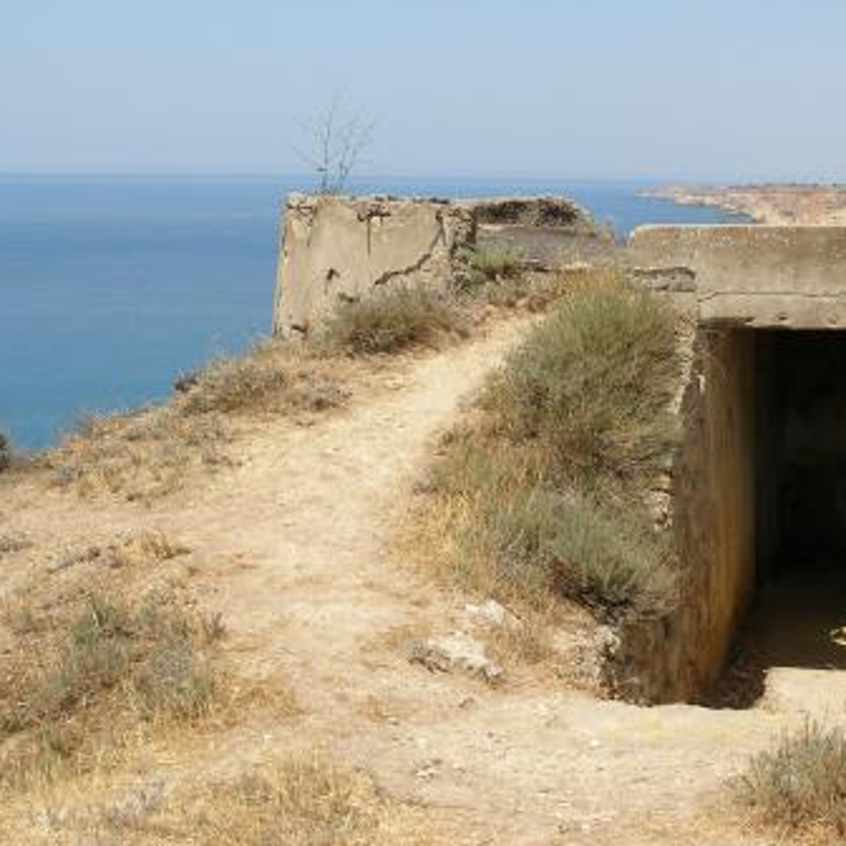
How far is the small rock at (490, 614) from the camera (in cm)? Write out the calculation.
Opposite edges: (464, 610), (520, 620)
Real size ~ 28.1 cm
Apparent size = sqrt((520 - 464)**2 + (620 - 610)**2) = 57 px
Focal length ~ 1490 px
Depth = focal length * real size / apparent size = 1490 * 28.1 / 57 = 734.5 cm
